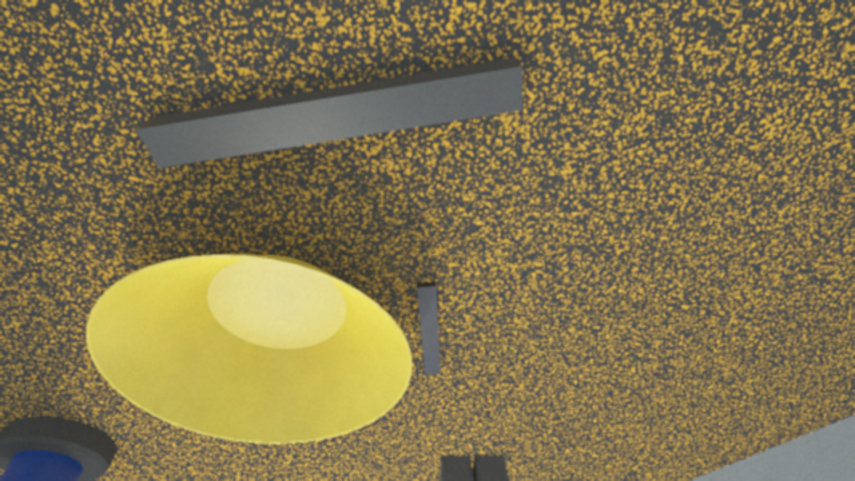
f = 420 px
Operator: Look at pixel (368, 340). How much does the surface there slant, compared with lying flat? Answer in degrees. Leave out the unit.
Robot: 49
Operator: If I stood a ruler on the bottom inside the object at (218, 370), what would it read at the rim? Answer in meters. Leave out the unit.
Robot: 0.050
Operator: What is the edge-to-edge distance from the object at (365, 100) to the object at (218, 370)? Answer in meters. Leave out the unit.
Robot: 0.046
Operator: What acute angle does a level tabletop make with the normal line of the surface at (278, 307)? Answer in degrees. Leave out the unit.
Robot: 90
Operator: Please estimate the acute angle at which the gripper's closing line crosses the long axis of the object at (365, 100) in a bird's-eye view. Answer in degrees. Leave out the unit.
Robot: 9
